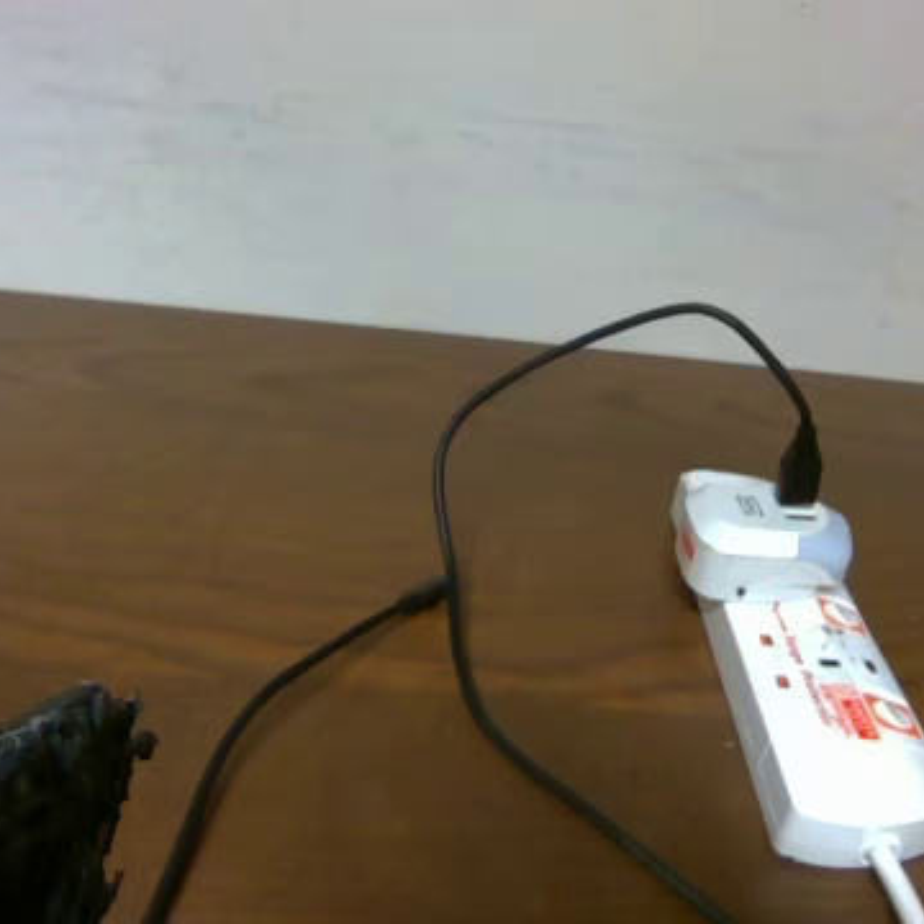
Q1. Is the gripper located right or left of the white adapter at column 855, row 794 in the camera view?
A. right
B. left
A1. B

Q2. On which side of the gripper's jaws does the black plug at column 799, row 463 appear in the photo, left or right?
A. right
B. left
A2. A

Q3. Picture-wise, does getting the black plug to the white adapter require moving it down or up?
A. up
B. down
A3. B

